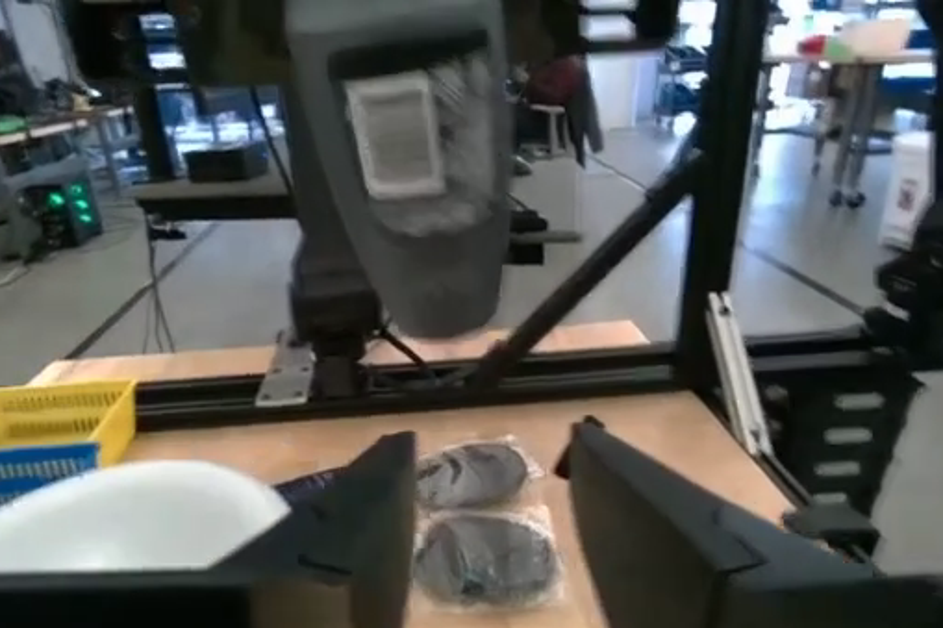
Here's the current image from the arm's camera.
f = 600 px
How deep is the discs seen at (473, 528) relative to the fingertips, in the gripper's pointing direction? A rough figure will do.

26cm in the pointing direction.

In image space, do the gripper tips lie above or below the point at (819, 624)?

The gripper tips appear above the point at (819, 624) in the photo.

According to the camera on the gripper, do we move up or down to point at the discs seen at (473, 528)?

Down from the camera's view.

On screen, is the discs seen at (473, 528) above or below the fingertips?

The discs seen at (473, 528) appears below the fingertips in the photo.

